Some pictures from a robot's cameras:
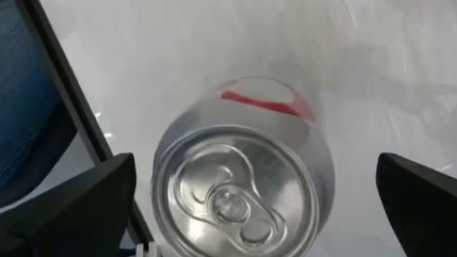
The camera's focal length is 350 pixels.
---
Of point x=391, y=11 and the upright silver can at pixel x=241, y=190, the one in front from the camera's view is the upright silver can at pixel x=241, y=190.
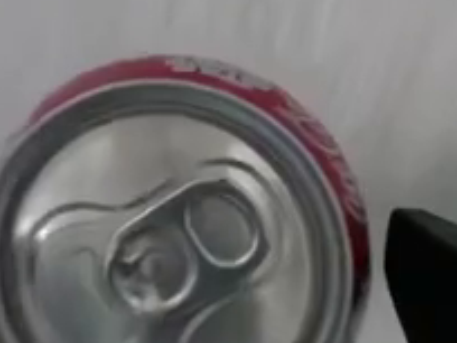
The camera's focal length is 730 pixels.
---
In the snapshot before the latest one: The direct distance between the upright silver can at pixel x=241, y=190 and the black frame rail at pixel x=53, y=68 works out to 20.6 cm.
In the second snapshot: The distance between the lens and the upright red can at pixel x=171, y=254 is 10.5 cm.
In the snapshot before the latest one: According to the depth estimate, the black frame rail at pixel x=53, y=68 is 25.5 cm from the camera.
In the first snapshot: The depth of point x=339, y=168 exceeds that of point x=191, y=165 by 11.2 cm.
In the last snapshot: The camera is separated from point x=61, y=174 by 10.5 cm.
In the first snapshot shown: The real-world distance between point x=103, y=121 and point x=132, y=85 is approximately 3.7 cm.
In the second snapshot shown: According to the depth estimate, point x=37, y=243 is 10.5 cm from the camera.
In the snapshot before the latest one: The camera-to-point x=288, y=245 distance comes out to 11.3 cm.
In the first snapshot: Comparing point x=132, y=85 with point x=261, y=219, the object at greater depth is point x=132, y=85.
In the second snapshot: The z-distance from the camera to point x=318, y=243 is 10.6 cm.
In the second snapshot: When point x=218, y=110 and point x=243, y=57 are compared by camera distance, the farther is point x=243, y=57.
